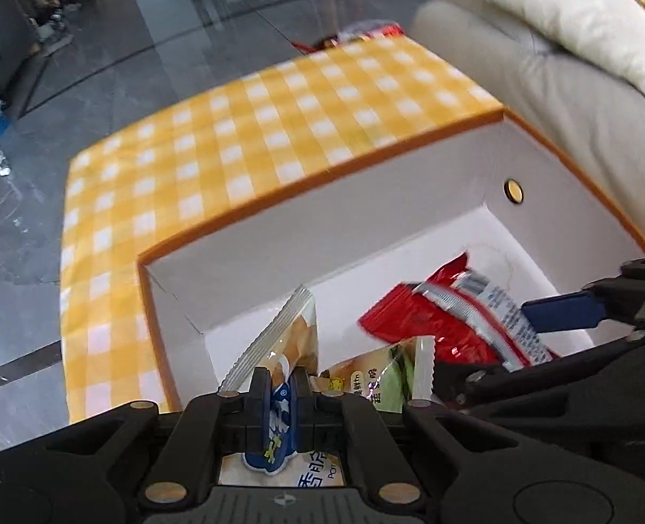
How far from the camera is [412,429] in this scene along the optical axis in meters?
0.088

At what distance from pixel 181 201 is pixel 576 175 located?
1.234 feet

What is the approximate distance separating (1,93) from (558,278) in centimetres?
276.3

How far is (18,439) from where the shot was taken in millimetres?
654

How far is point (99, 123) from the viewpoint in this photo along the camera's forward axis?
4.447 ft

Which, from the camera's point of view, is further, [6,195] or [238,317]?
[6,195]

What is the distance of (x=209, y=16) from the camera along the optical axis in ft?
6.229

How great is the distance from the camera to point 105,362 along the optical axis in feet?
1.014

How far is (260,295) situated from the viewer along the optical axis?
0.311 meters

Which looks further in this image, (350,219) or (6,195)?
(6,195)

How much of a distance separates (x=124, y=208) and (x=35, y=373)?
65.4 cm

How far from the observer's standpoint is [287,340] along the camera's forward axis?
151 millimetres

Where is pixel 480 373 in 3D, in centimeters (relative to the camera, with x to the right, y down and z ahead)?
(5.9, 4.0, 13.6)

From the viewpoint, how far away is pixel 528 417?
0.091 meters

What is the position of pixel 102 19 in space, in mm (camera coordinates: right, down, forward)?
(-1711, -2013, 2428)

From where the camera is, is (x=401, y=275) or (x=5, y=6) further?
(x=5, y=6)

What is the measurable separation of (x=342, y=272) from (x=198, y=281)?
124 millimetres
